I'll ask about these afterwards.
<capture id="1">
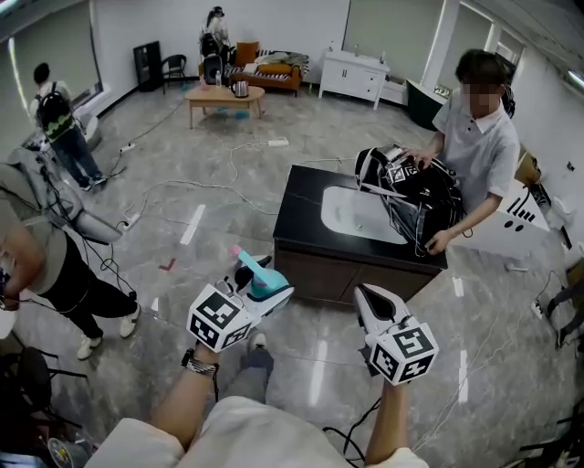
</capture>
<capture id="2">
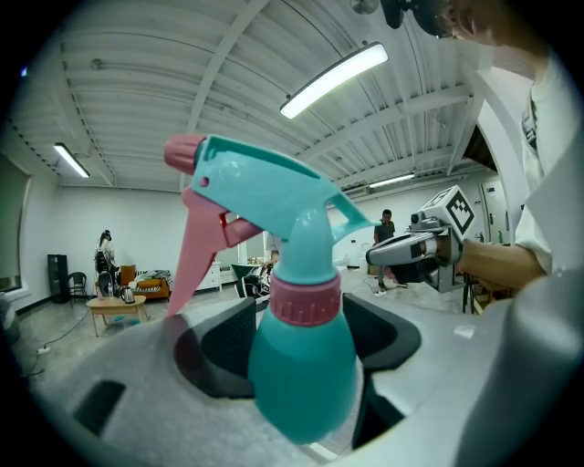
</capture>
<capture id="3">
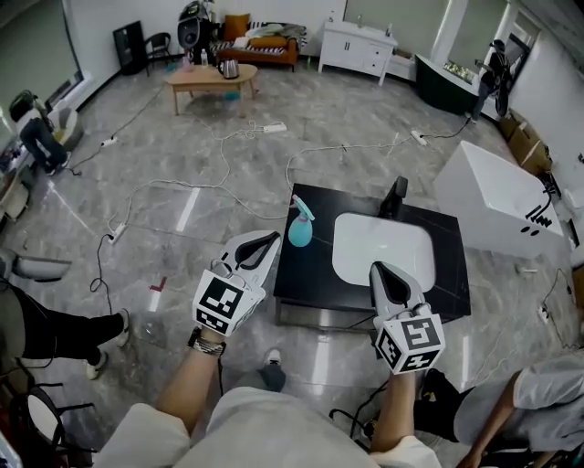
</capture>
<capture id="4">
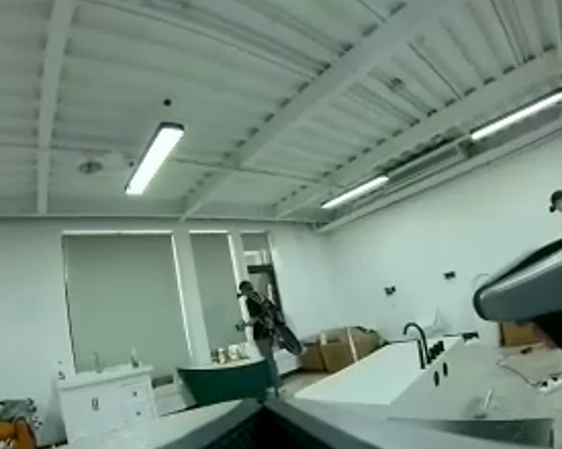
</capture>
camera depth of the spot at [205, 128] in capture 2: 1.58 meters
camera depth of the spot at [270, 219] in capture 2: 0.08 meters
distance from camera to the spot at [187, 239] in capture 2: 0.08 meters
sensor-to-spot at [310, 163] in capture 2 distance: 2.98 meters
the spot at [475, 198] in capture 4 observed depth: 4.49 meters
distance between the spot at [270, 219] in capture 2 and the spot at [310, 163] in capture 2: 3.33 meters
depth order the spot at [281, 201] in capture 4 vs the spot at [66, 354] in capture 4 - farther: the spot at [281, 201] in capture 4
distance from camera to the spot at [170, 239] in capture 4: 4.42 meters
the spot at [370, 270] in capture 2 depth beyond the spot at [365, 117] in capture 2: 2.36 meters
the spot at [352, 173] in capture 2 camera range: 3.48 meters
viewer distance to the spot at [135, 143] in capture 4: 2.77 meters
